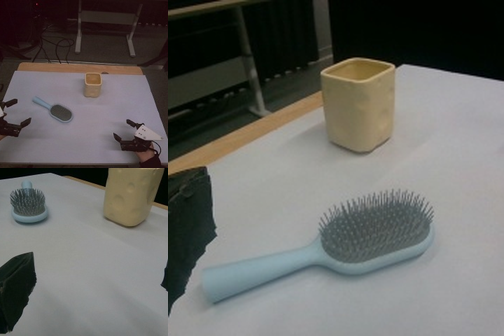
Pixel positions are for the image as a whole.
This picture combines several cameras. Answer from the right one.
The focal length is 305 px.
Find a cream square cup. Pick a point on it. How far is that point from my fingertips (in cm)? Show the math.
Where the fingertips would meet: pixel (359, 188), depth ≈ 11.4 cm
Cream square cup: pixel (360, 102), depth ≈ 39.0 cm
Ahead = object depth − fingertip depth = 39.0 − 11.4 = 27.6 cm
Right of the fingertips ≈ 2.5 cm
Down from the fingertips ≈ -9.1 cm
Total distance = √(ahead² + right² + down²) = √(27.6² + 2.5² + (-9.1)²) = 29.2 cm
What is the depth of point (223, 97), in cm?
226.8
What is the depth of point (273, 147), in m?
0.48
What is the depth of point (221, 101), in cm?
227.7
